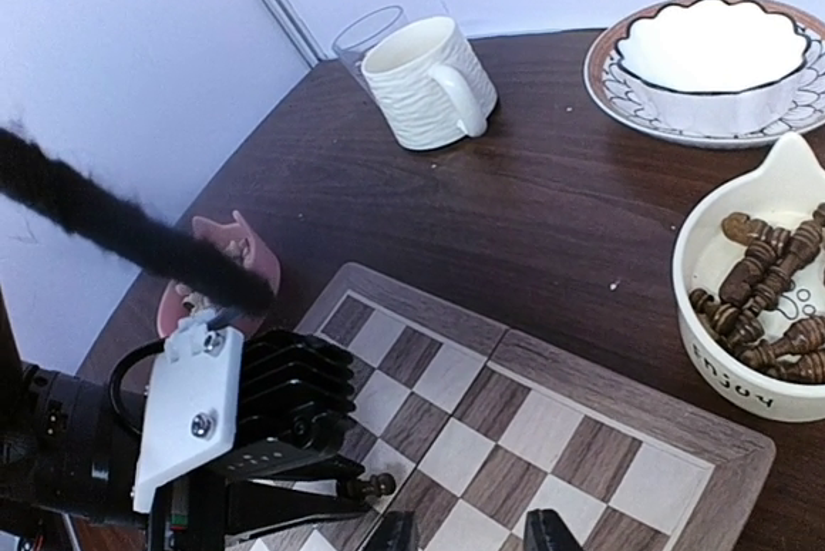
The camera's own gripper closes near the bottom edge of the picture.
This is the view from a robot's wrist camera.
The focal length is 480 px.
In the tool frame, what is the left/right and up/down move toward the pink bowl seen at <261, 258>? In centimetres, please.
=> The sideways and vertical offset from the gripper's axis to the pink bowl seen at <261, 258> is 17.1 cm left and 5.2 cm down.
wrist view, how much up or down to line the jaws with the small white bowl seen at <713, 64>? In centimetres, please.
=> On the wrist cam picture, the small white bowl seen at <713, 64> is away from where the fingers aim, vertically, by 10.9 cm up.
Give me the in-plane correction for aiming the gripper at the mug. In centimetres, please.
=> The in-plane displacement between the gripper axis and the mug amounts to 2.8 cm left and 7.7 cm up.
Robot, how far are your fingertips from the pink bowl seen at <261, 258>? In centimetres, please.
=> The gap between the jaw tips and the pink bowl seen at <261, 258> is about 34.1 cm.
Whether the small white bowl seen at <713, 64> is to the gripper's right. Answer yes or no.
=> yes
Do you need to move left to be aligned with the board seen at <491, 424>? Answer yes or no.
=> no
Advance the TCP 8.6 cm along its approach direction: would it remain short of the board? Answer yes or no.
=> yes
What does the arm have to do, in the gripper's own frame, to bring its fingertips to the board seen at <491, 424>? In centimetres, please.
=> Using the gripper's own axes, the move from the fingertips to the board seen at <491, 424> is 1.1 cm right, 6.6 cm down and 11.1 cm forward.
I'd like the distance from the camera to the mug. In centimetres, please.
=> In this image, the depth of the mug is roughly 36.7 cm.
